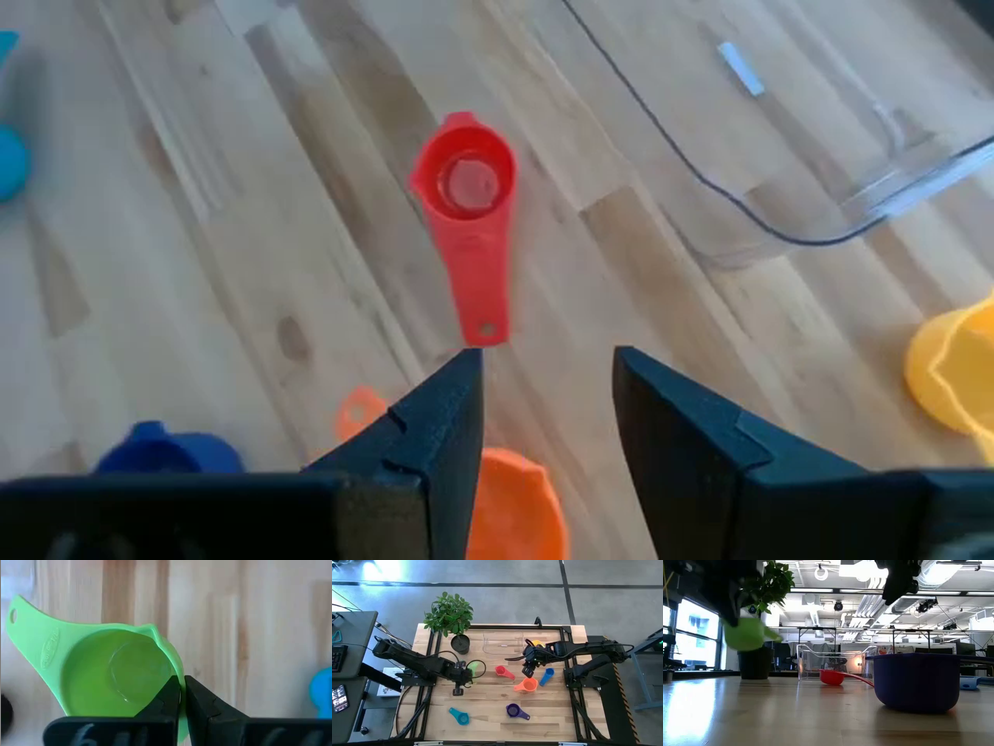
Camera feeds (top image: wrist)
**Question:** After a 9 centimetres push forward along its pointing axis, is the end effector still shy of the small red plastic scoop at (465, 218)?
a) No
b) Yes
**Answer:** b

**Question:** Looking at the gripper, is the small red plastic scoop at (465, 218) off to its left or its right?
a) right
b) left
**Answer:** b

